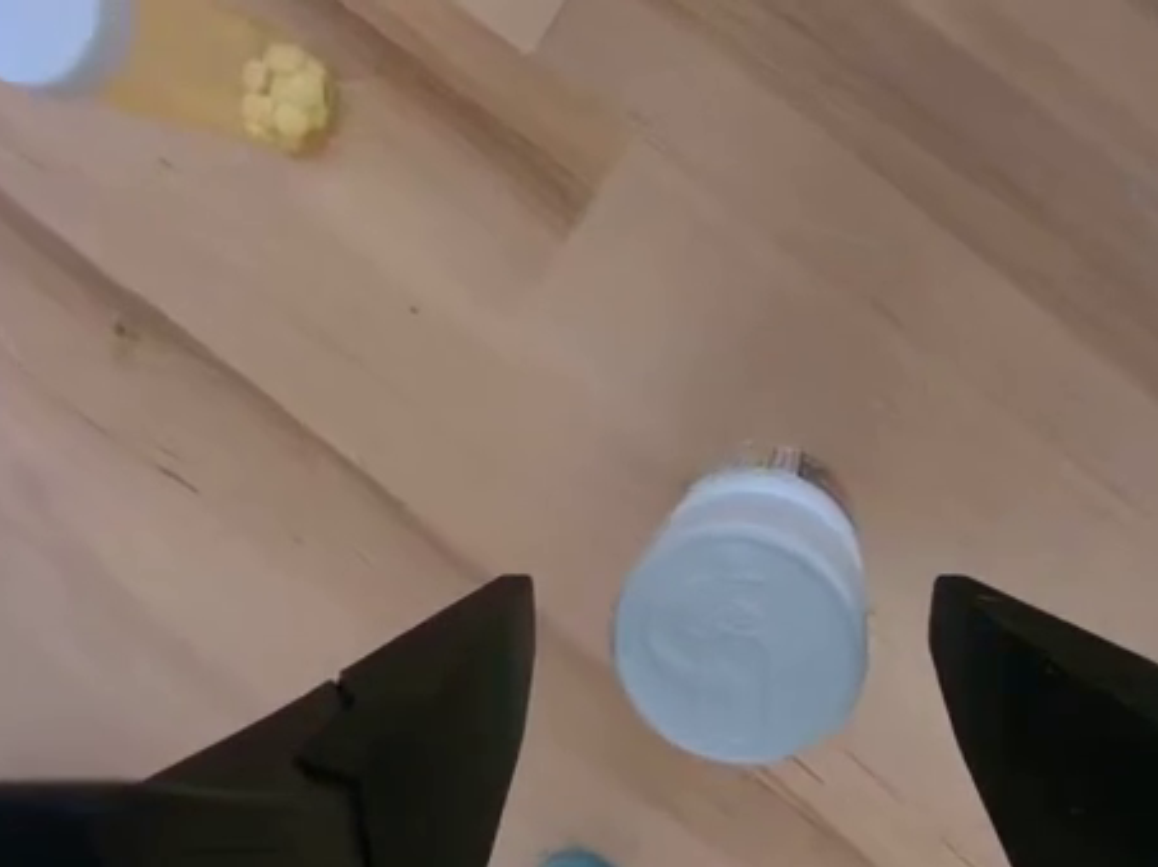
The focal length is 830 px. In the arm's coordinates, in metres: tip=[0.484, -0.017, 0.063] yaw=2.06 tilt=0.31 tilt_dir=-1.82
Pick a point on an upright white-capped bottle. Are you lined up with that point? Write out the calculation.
Upright white-capped bottle: pixel (740, 613)
Where the gripper would land: (740, 607)
Offset right in the image ~ 0.000 m
Offset up in the image ~ 0.001 m
Image right, in the arm's axes = (cos(yaw), sin(yaw)) = (cos(2.06), sin(2.06)) = (-0.470, 0.883)
Image up, in the arm's axes = (-sin(yaw), cos(yaw)) = (-0.883, -0.470)
Move = offset right * image right + offset up * image up = 0.000 * (-0.470, 0.883) + 0.001 * (-0.883, -0.470) = (-0.001, 0.000) m
Goal = tip + move = (0.484, -0.017) + (-0.001, 0.000) = (0.483, -0.017) m
Distance to move = sqrt((-0.001)**2 + 0.000**2) = 0.001 m
Lined up (within 0.02 m)? 0.001 < 0.02, so yes
